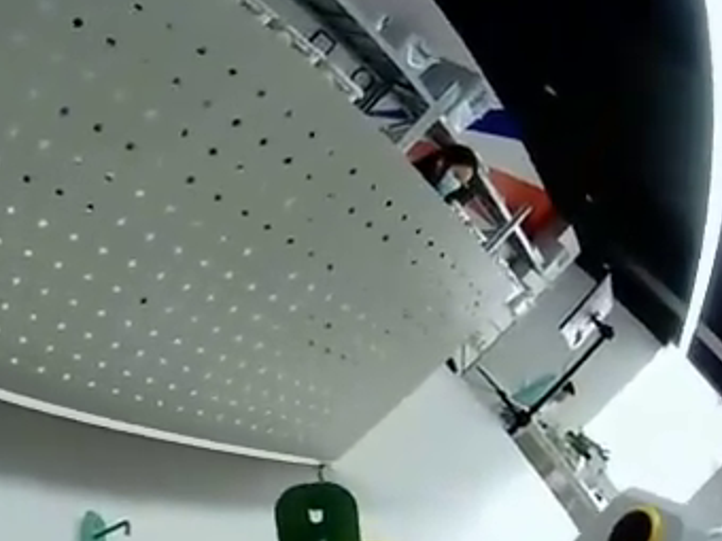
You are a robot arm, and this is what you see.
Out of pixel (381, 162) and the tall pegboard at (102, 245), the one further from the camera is pixel (381, 162).
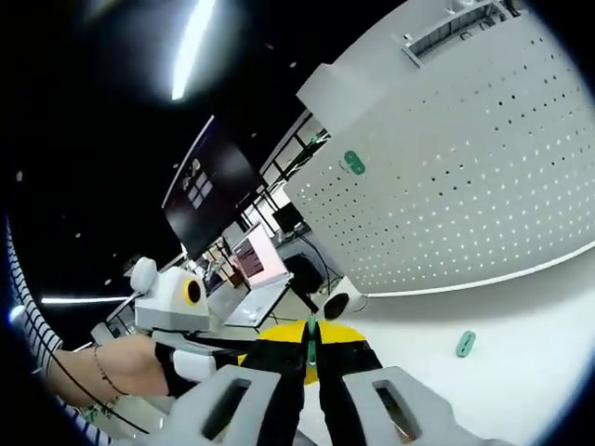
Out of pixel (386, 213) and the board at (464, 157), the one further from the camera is pixel (386, 213).
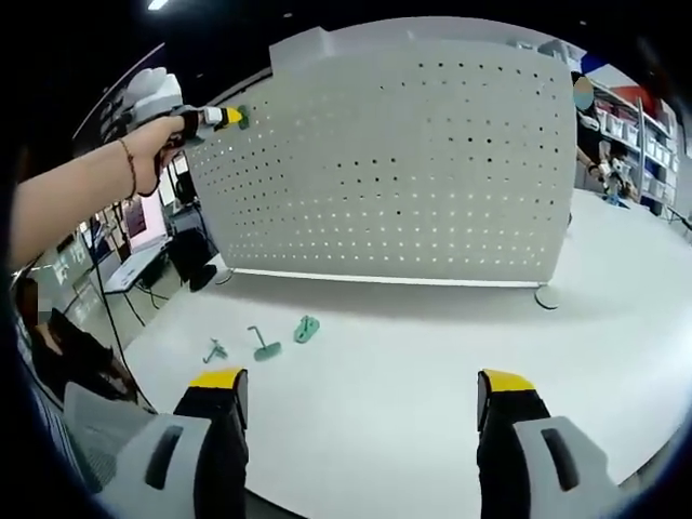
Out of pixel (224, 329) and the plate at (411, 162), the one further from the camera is pixel (224, 329).
